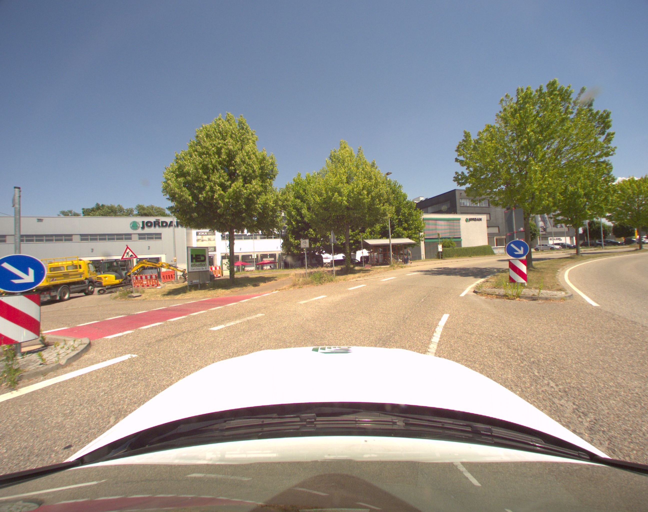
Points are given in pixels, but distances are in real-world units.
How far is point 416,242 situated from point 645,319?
25.8 metres

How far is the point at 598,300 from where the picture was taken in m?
6.64

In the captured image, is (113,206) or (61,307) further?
(113,206)

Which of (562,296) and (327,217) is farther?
(327,217)

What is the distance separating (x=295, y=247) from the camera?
26.2m

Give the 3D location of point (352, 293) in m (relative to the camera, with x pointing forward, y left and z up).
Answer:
(9.34, -0.92, -1.47)

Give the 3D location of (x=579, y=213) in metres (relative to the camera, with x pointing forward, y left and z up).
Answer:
(21.69, -22.42, 3.61)

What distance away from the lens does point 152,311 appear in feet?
28.6

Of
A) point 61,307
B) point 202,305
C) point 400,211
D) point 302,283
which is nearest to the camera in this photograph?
point 202,305

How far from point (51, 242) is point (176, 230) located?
1694cm

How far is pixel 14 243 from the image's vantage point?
117ft

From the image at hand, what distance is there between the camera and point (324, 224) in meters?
16.1

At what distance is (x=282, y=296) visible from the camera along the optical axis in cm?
947

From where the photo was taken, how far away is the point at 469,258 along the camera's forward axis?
29935 mm

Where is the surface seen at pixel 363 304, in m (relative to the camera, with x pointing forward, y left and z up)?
(7.27, -1.06, -1.47)

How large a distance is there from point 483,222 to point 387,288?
39195 millimetres

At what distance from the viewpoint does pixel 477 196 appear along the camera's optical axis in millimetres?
13920

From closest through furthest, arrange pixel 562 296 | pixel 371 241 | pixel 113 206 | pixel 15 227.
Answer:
pixel 562 296, pixel 371 241, pixel 15 227, pixel 113 206

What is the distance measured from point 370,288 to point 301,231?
16.1 m

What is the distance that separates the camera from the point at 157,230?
136 ft

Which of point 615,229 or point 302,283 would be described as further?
point 615,229

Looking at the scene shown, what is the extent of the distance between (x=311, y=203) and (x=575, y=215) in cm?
2446

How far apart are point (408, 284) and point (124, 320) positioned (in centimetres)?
1045
